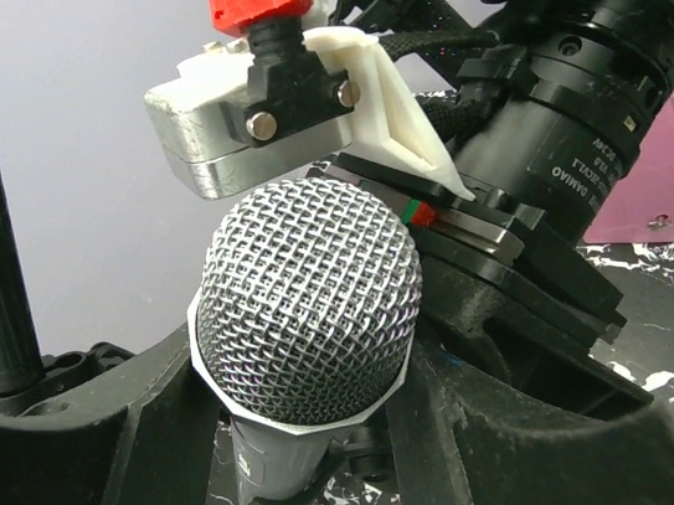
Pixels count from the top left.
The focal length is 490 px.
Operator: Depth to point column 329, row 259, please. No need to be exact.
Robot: Maybe 9 cm.
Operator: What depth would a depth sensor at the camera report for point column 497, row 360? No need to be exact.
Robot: Somewhere near 12 cm.
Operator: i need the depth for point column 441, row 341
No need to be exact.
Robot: Looks like 12 cm.
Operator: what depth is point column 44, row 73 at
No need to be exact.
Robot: Roughly 51 cm.
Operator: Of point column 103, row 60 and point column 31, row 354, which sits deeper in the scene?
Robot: Point column 103, row 60, by depth.
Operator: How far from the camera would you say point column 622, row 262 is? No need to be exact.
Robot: About 50 cm.
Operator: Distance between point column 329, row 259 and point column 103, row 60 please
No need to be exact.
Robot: I get 58 cm.
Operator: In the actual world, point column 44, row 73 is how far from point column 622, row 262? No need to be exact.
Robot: Looks like 64 cm.
